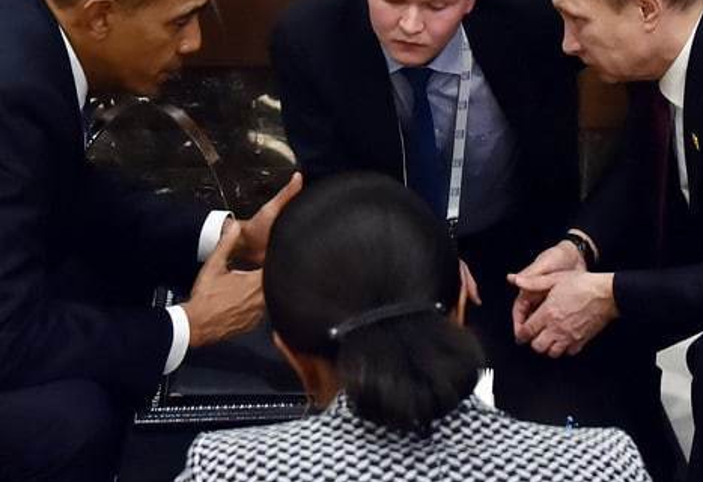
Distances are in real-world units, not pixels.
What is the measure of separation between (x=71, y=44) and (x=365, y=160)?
0.72 meters

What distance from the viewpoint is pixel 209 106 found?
552 cm

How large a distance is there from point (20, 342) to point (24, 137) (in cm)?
28

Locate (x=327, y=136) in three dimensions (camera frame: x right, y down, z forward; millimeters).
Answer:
(-45, -194, 3107)

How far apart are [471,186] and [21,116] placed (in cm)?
106

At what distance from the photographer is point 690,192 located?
280 centimetres

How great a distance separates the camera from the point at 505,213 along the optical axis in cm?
316

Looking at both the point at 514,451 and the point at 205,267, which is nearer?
the point at 514,451

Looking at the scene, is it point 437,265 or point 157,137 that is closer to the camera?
point 437,265

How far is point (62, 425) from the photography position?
2367 mm

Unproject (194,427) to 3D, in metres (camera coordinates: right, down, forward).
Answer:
(-0.25, 0.29, 2.68)

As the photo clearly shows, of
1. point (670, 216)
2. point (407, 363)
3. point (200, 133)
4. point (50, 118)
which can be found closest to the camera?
point (407, 363)

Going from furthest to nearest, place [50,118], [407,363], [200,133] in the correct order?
[200,133], [50,118], [407,363]

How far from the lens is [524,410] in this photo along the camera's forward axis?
2.79 m

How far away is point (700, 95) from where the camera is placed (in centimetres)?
264

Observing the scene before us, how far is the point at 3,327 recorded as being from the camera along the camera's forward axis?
2319mm

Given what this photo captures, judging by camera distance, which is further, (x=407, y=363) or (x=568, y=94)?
(x=568, y=94)

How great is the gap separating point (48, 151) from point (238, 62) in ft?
12.0

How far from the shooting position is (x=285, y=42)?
3.09m

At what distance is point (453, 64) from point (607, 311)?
57 cm

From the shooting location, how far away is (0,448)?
2.37 meters

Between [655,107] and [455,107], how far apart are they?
1.34ft

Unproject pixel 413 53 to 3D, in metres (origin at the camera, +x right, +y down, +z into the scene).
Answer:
(0.11, -0.33, 2.93)
